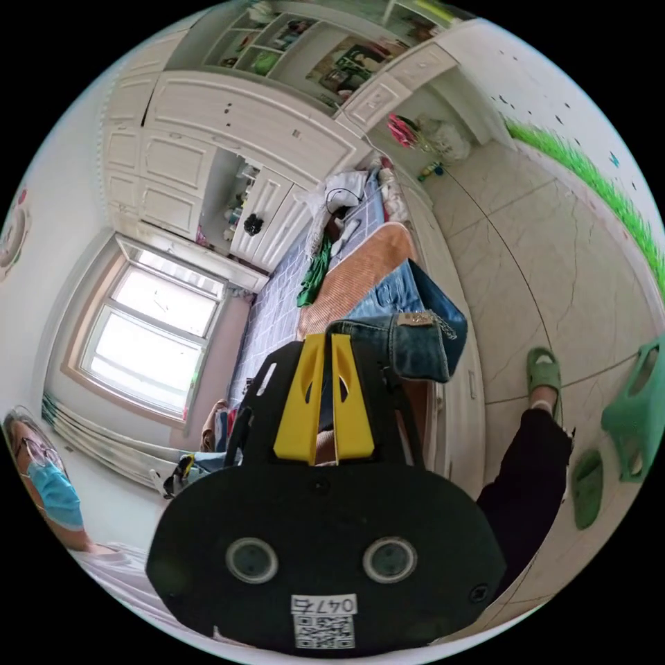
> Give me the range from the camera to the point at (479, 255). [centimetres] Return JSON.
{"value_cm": 75.5}
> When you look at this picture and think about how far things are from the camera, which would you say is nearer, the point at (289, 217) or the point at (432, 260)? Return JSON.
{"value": "point at (432, 260)"}
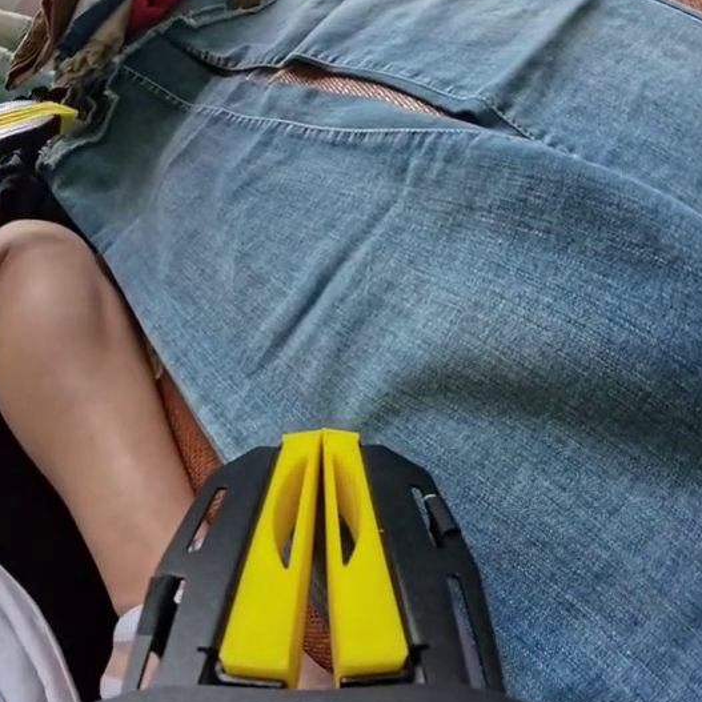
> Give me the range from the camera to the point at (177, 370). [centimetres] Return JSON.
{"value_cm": 22.9}
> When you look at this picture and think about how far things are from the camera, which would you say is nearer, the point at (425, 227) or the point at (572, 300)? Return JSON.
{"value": "point at (572, 300)"}
